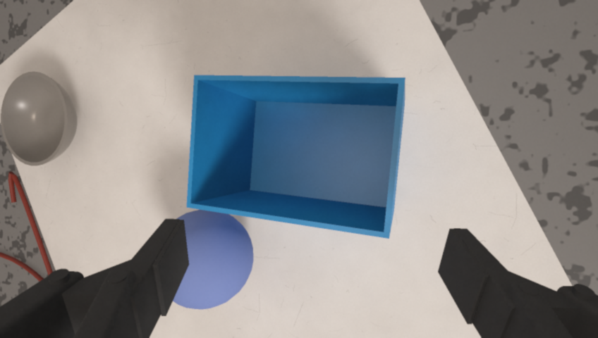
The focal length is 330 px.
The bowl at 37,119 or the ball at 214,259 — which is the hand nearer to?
the ball
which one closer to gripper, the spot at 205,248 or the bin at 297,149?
the spot at 205,248
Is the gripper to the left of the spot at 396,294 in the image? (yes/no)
yes
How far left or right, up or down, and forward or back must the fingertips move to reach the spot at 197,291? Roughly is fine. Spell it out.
seven centimetres to the left, then seven centimetres down, then five centimetres forward
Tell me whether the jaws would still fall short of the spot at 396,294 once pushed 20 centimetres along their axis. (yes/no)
no
